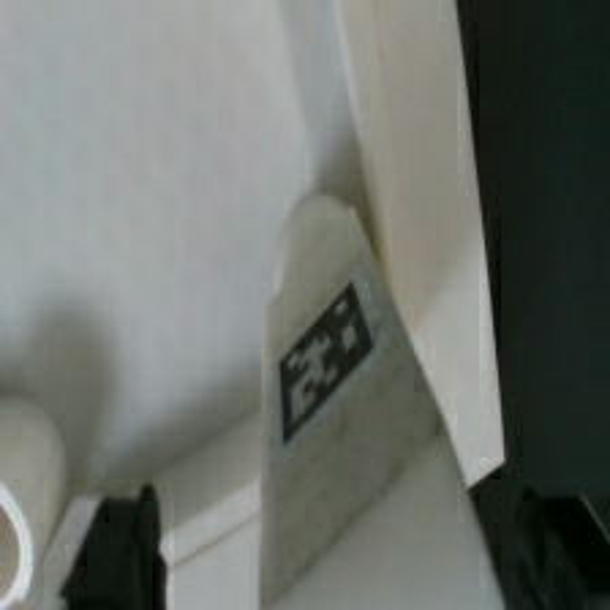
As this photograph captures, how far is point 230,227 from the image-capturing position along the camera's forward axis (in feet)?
0.48

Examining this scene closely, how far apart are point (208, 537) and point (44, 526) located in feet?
0.18

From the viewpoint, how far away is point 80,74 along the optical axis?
0.13 metres

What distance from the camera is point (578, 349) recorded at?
0.17m

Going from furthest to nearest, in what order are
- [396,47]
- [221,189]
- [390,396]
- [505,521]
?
[505,521], [221,189], [396,47], [390,396]

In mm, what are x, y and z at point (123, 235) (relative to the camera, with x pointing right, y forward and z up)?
(-61, 143, 12)

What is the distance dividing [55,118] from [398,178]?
0.346ft

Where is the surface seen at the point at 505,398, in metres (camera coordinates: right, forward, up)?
(0.077, 0.170, -0.022)

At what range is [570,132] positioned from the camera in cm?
15.1

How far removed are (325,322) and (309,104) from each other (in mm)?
55

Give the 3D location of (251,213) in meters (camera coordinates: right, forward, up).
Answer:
(-0.019, 0.145, 0.016)

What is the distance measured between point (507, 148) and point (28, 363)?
17.1 centimetres

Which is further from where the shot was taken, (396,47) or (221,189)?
(221,189)

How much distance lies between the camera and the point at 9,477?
132mm

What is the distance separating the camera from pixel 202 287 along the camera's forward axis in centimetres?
14.9

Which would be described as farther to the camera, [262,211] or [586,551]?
[262,211]

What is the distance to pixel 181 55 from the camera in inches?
5.25

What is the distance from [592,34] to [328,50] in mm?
90

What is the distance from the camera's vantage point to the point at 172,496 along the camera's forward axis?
0.487 ft

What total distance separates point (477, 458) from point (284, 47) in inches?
3.84

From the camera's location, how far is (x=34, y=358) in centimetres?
14.8

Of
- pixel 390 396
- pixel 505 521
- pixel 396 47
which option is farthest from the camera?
pixel 505 521
